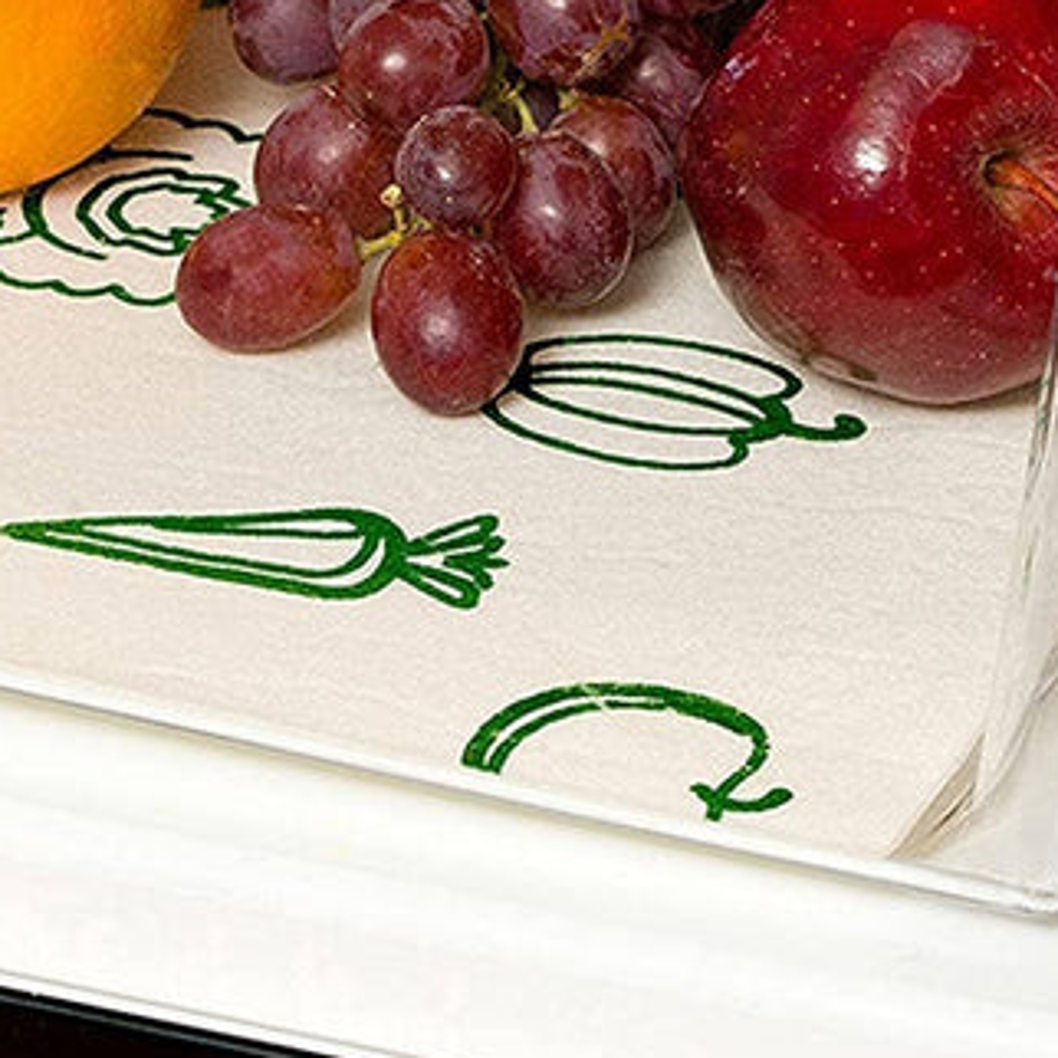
depth to the single grape near (267, 277) = 0.920 metres.
camera range to pixel (21, 93) = 0.939 metres.
pixel (754, 359) depth value = 0.931 metres.
sensor-to-pixel (524, 359) distance = 0.929 metres.
pixel (1049, 83) distance from lens = 0.881 metres.
